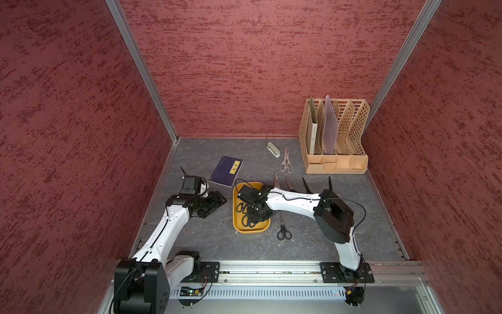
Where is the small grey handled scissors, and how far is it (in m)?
(284, 233), 0.853 m
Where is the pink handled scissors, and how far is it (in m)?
(286, 165), 1.084 m
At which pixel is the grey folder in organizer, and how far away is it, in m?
(329, 133), 1.047 m
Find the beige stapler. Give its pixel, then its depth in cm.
(270, 147), 114.7 cm
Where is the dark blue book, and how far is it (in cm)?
(224, 174), 104.6 cm
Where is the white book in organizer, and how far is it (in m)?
(313, 125), 0.880 m
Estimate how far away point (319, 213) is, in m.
0.497
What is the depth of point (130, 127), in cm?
83.3
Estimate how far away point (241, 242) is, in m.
0.832
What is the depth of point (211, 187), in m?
1.015
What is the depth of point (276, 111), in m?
1.116
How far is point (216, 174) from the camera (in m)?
1.046
